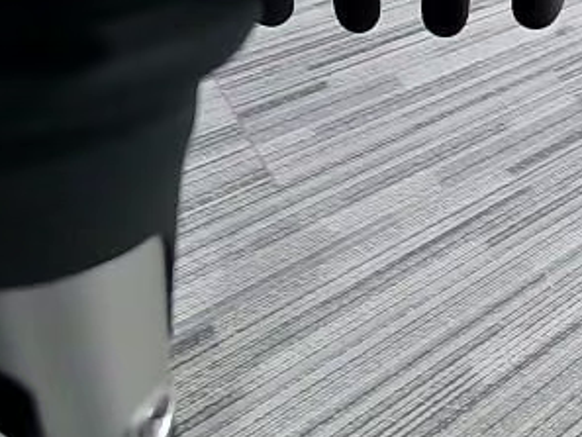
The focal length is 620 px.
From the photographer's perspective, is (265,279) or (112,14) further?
(265,279)

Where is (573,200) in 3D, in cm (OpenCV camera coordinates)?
(37.2, -2.1, 77.2)

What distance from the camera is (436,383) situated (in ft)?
2.154

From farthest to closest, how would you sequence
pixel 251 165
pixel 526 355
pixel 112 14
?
pixel 251 165 → pixel 526 355 → pixel 112 14

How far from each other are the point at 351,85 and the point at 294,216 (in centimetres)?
21.4

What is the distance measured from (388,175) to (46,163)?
0.726 metres

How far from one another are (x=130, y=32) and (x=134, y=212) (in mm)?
20

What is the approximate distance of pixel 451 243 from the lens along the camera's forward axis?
729 mm

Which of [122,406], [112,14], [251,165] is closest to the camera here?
[112,14]

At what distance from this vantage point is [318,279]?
70.0cm

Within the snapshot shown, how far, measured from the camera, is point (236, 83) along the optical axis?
808 mm

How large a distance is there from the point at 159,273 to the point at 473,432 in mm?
634

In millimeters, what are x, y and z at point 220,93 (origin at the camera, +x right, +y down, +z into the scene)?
(-89, -161, 798)

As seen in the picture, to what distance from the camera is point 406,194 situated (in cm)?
75.4

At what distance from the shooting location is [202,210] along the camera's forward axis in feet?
2.382

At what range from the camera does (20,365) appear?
0.065 meters

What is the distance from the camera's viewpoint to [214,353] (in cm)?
66.0

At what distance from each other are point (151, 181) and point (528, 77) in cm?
89.6

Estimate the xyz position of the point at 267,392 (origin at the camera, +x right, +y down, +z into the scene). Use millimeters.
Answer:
(-20, 171, 646)

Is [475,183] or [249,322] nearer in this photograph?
[249,322]

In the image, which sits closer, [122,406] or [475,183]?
[122,406]

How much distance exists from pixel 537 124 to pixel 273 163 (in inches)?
14.94

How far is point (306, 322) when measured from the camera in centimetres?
67.8
